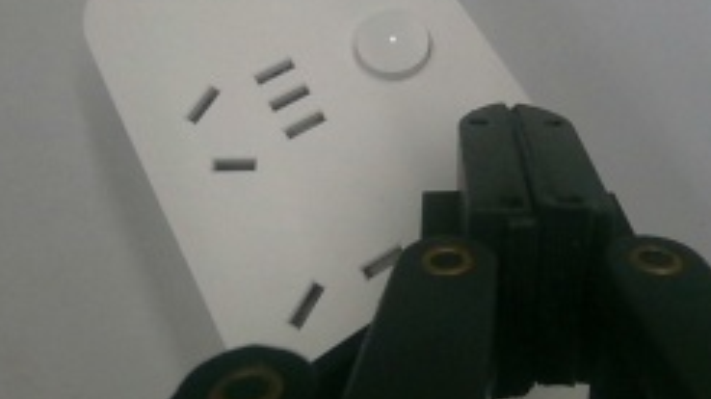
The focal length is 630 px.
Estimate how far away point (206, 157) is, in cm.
11.2
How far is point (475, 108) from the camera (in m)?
0.12
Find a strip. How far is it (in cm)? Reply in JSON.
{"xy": [267, 131], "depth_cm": 11.4}
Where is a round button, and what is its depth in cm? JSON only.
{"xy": [391, 47], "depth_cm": 12.1}
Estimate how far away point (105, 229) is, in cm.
13.6
